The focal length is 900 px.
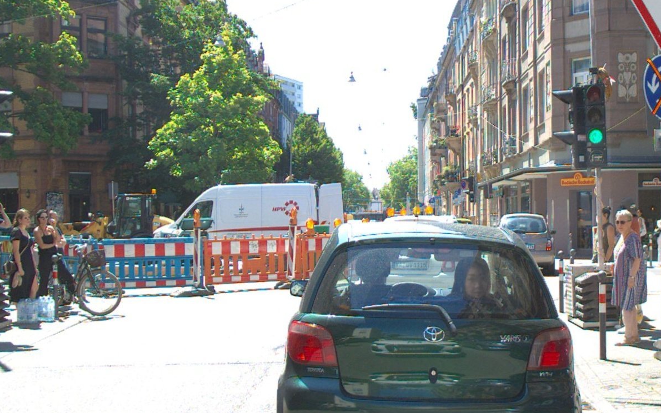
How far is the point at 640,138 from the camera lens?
106ft

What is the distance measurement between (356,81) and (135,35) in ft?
40.2

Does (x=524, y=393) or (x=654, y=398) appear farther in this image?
(x=654, y=398)

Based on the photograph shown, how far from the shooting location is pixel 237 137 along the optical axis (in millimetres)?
43663

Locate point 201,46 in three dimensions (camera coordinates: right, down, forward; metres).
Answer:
(-6.24, -7.44, 44.60)

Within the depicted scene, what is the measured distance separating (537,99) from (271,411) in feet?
107

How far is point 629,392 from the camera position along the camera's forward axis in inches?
317

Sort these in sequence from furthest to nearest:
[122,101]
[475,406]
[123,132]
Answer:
1. [122,101]
2. [123,132]
3. [475,406]

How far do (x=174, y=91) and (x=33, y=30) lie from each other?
8200mm

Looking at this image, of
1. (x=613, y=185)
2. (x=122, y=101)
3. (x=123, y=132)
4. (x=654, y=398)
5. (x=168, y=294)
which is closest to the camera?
(x=654, y=398)

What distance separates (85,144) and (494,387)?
1687 inches

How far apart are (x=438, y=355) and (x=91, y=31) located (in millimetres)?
43972

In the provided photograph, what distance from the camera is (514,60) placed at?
146ft

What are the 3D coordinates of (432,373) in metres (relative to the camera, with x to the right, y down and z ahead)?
(0.50, 0.78, 4.36)

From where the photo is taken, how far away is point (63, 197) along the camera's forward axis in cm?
4560

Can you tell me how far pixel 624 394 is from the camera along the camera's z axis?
8001 mm

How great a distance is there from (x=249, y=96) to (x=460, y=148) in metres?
30.7

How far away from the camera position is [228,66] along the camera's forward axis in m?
39.5

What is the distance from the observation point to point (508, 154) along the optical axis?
44066mm

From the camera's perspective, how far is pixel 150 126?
147 ft

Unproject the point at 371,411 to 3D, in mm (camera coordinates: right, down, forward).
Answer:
(196, 942, 4298)

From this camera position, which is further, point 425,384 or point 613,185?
point 613,185

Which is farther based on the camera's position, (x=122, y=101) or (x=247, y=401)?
(x=122, y=101)
